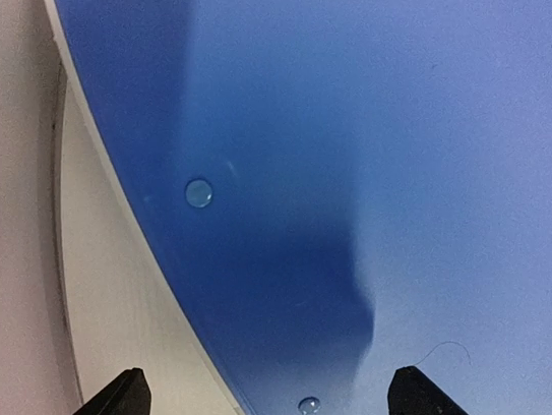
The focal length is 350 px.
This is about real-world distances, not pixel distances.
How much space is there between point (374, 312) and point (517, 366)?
101 millimetres

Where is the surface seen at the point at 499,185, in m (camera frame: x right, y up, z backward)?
(0.089, 0.009, -0.118)

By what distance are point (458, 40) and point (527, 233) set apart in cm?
8.5

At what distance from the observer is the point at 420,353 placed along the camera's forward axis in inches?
4.80

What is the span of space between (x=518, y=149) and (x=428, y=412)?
109mm

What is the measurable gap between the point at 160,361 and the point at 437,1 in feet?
0.598

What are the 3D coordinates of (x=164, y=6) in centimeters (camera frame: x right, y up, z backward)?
(-3.6, 6.6, -9.7)

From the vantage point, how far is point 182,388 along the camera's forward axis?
13.1 centimetres

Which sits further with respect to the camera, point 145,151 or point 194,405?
point 194,405

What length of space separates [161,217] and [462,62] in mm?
121

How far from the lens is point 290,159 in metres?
0.107

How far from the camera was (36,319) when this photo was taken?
0.362 feet

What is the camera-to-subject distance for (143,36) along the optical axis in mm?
97

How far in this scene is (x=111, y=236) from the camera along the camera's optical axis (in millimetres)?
121

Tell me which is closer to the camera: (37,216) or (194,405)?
(37,216)

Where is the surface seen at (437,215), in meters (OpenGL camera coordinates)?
(0.058, -0.003, -0.115)

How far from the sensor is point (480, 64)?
0.366 ft

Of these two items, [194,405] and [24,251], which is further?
[194,405]

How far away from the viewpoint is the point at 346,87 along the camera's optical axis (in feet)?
0.349

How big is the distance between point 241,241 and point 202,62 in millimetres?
58

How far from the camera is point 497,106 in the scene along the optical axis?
11.4cm
